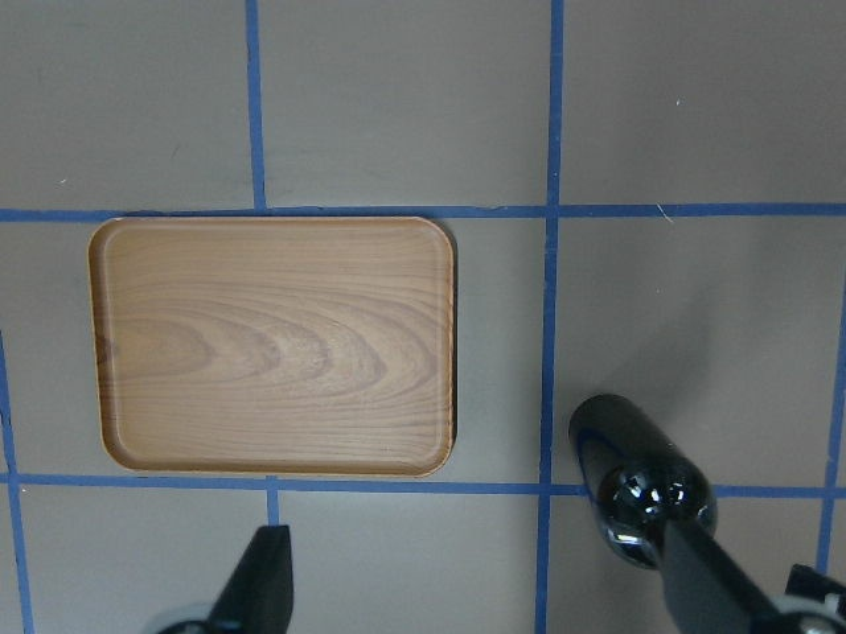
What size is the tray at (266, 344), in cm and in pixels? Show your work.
Real span ≈ 31.2 cm
Edges: (95, 346), (452, 346)
Span in pixels = 452 - 95 = 357 px
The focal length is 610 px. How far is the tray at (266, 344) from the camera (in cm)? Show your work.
Distance = focal length * real span / span in pixels = 610 * 31.2 / 357 = 53.3 cm
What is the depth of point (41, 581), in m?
0.576
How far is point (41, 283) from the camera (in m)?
0.534
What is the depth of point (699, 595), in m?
0.128
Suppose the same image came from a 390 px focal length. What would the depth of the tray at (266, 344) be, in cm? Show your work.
Distance = focal length * real span / span in pixels = 390 * 31.2 / 357 = 34.1 cm
